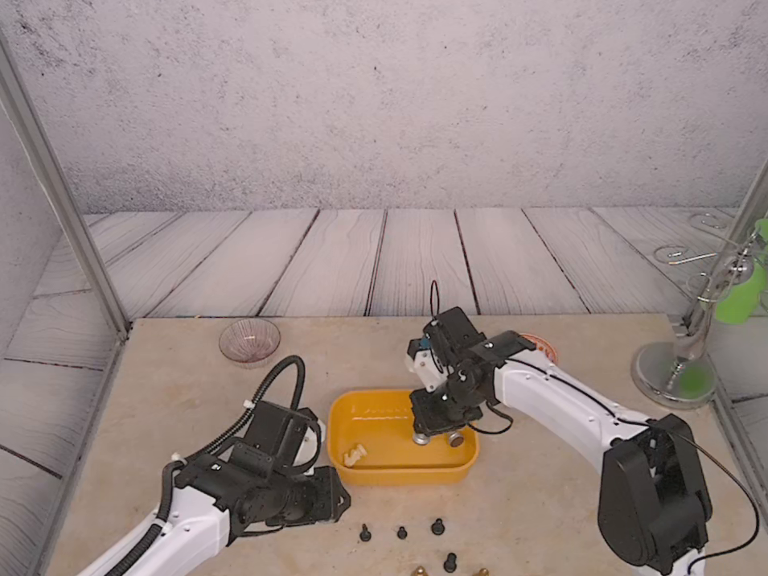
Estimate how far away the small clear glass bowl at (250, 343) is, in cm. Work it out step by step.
Real size: about 11.8 cm
Edges: (219, 343), (281, 343)
Apparent size = 281 - 219 = 62 px
Focal length: about 610 px
Depth = focal length * real size / apparent size = 610 * 11.8 / 62 = 116.1 cm
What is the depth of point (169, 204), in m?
1.07
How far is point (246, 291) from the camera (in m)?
1.23
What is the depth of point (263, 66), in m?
0.90
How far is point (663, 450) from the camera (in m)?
0.60
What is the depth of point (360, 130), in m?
0.97
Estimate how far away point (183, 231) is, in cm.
111.0
